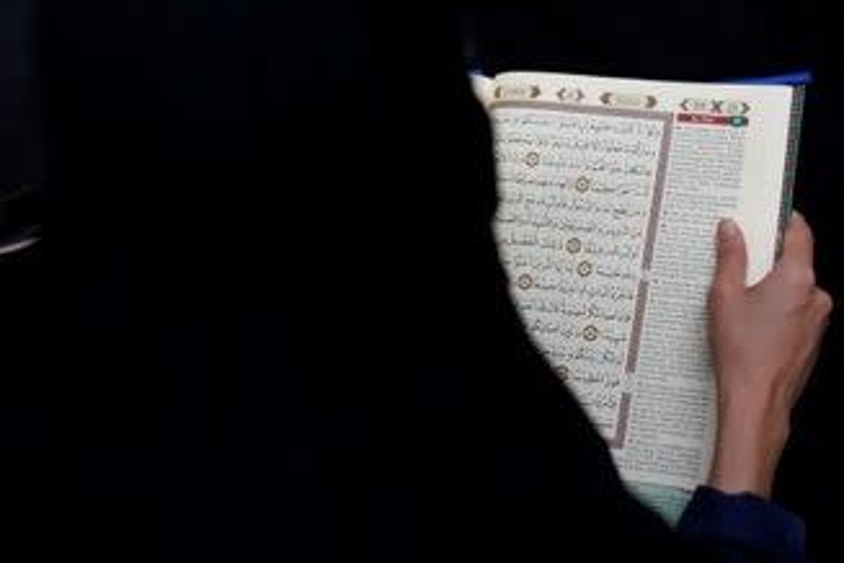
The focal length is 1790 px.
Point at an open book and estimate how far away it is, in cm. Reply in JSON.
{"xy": [636, 244], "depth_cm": 100.1}
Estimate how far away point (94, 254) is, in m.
0.793
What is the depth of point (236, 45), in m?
0.721
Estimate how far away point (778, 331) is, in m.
0.963
